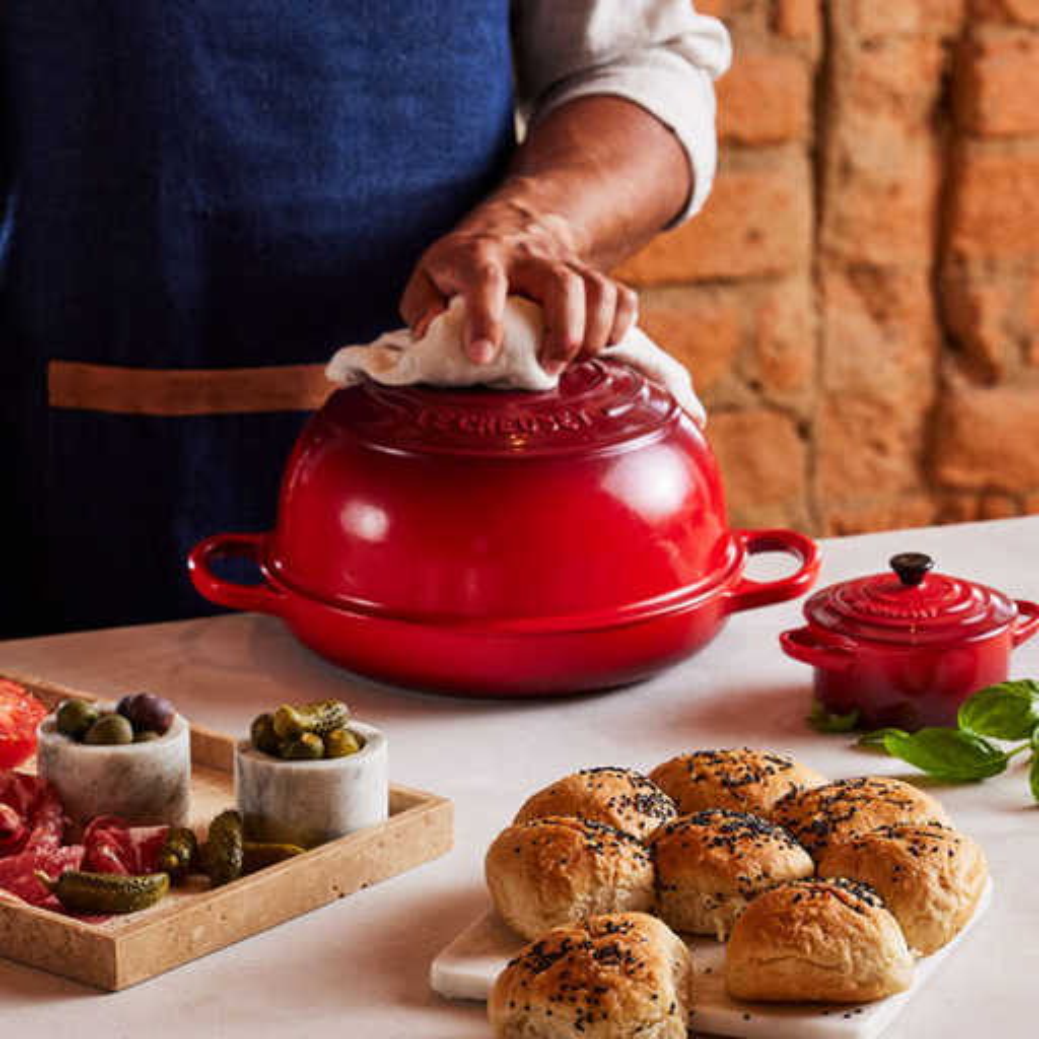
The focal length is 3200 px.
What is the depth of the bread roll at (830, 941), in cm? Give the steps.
Opposite edges: (724, 961), (915, 961)
Physical size ≈ 7.2 cm
Size in pixels = 915 − 724 = 191 px
Depth = focal length × physical size ÷ size in pixels = 3200 × 7.2 ÷ 191 = 120.6 cm
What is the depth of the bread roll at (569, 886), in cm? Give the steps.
Opposite edges: (484, 878), (654, 878)
Physical size ≈ 6.7 cm
Size in pixels = 654 − 484 = 170 px
Depth = focal length × physical size ÷ size in pixels = 3200 × 6.7 ÷ 170 = 126.1 cm
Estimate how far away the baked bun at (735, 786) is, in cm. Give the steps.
Opposite edges: (649, 773), (824, 781)
Physical size ≈ 7.4 cm
Size in pixels = √((824 − 649)² + (781 − 773)²) = 175 px
Depth = focal length × physical size ÷ size in pixels = 3200 × 7.4 ÷ 175 = 135.3 cm
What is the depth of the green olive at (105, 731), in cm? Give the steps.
Opposite edges: (83, 736), (134, 736)
Physical size ≈ 2.2 cm
Size in pixels = 134 − 83 = 51 px
Depth = focal length × physical size ÷ size in pixels = 3200 × 2.2 ÷ 51 = 138.0 cm
